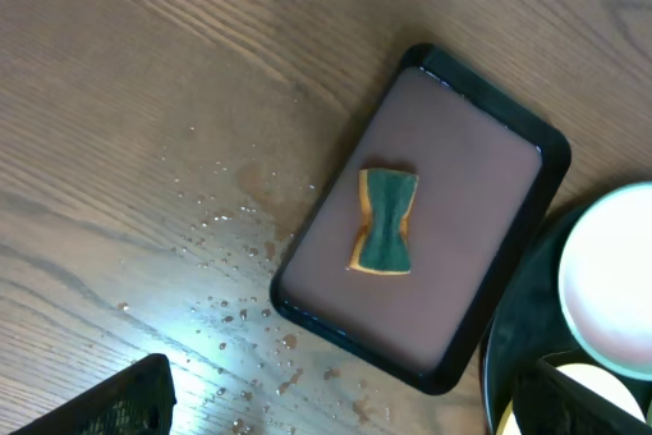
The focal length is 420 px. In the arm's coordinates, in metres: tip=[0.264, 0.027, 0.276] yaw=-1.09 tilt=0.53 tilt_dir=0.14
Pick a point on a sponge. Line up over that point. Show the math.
Sponge: at (388, 186)
Spot straight below the gripper: (280, 280)
Error right in the image ≈ 0.090 m
Error up in the image ≈ 0.085 m
Image right, in the arm's axes = (cos(yaw), sin(yaw)) = (cos(-1.09), sin(-1.09)) = (0.462, -0.887)
Image up, in the arm's axes = (-sin(yaw), cos(yaw)) = (0.887, 0.462)
Move = error right * image right + error up * image up = 0.090 * (0.462, -0.887) + 0.085 * (0.887, 0.462) = (0.117, -0.041) m
Goal = tip + move = (0.264, 0.027) + (0.117, -0.041) = (0.381, -0.014) m
Distance to move = sqrt(0.117^2 + (-0.041)^2) = 0.124 m
Lined up already (within 0.02 m)? 0.124 >= 0.02, so no
